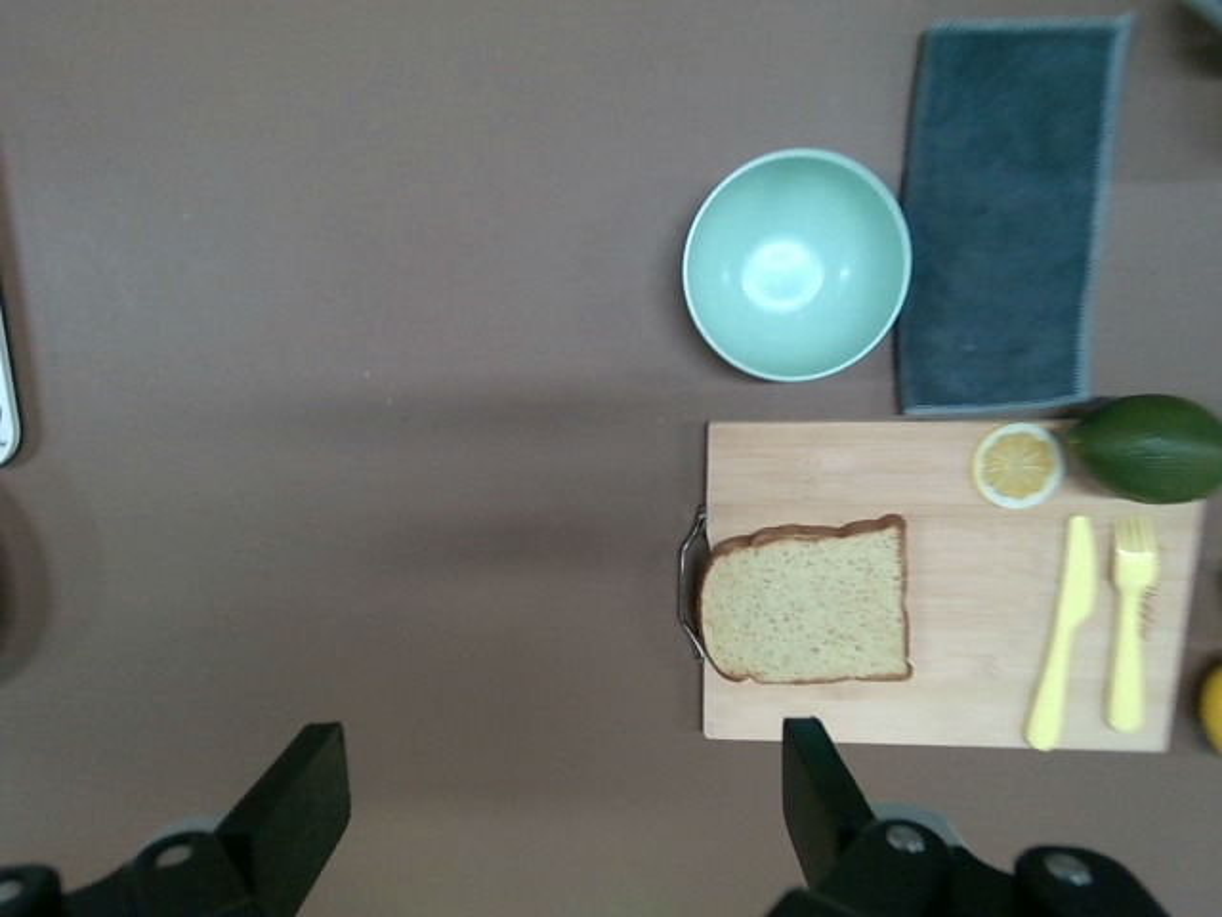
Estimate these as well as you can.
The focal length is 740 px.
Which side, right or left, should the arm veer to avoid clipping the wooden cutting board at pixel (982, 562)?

left

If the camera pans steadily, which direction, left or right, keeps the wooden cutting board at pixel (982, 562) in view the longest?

right

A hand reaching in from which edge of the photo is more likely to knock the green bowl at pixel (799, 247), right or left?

right

